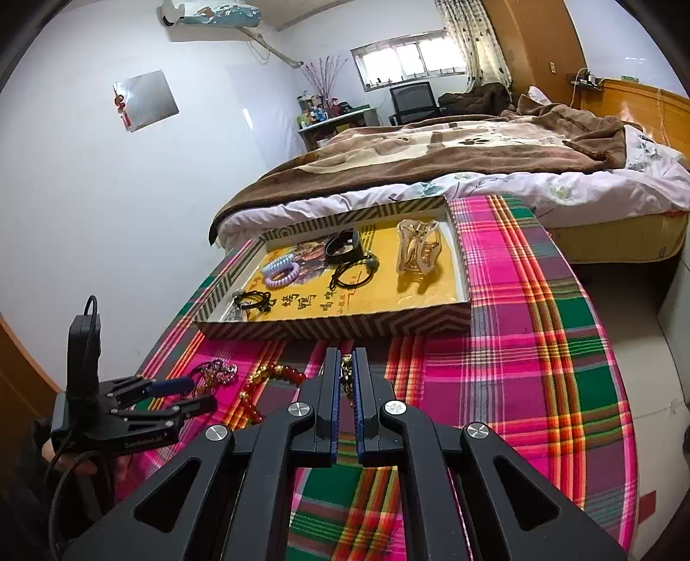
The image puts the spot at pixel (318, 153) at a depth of 1.14 m.
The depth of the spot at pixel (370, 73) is 2.14 m.
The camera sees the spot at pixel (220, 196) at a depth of 1.60 m.
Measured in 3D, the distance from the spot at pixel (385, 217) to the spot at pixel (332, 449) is 0.37 m.
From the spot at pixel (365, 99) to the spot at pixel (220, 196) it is 1.91 m.
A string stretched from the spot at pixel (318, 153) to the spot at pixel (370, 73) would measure 1.99 m.
